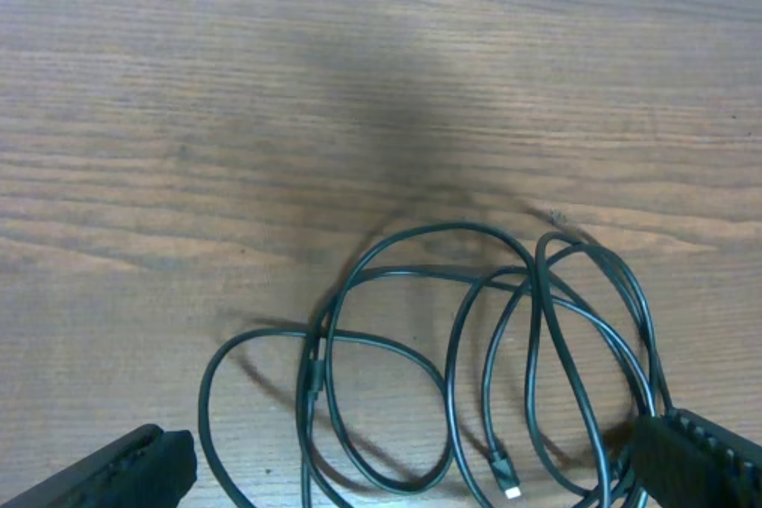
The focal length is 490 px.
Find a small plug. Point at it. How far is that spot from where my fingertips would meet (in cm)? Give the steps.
Where the fingertips would meet: at (406, 444), depth: about 9.5 cm
Small plug: at (502, 468), depth: about 27.9 cm
Forward = object depth - fingertip depth = 27.9 - 9.5 = 18.4 cm
Right of the fingertips: about 5.3 cm
Down from the fingertips: about 7.9 cm
Distance = sqrt(forward^2 + right^2 + down^2) = sqrt(18.4^2 + 5.3^2 + 7.9^2) = 20.7 cm
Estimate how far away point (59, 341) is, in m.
0.26
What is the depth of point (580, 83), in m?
0.35
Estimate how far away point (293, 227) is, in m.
0.30
